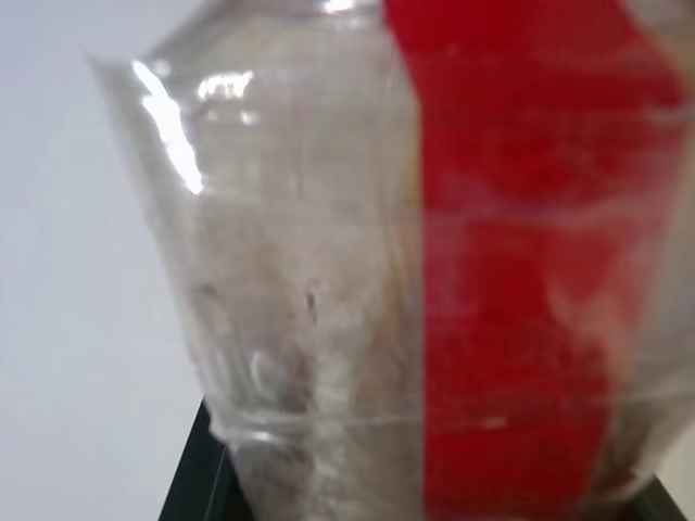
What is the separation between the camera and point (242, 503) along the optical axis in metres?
0.063

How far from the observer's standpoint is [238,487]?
0.064 meters

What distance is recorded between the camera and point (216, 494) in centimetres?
6.0

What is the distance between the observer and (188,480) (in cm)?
6.3

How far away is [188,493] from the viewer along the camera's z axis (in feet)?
0.201
